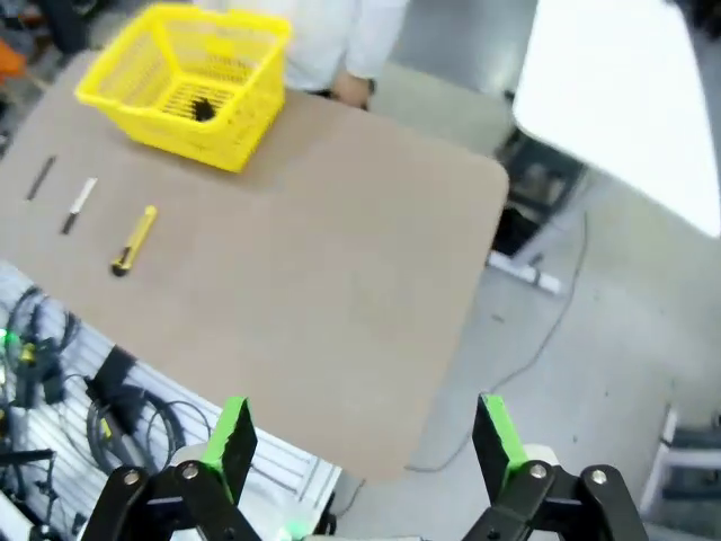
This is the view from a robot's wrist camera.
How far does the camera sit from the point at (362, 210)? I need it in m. 0.691
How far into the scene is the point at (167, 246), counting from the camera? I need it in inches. 26.5
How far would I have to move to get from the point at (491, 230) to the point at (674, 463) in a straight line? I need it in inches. 59.5
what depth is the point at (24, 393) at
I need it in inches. 27.2
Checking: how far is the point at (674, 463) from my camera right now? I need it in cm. 124.5
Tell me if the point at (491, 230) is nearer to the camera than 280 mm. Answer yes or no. No
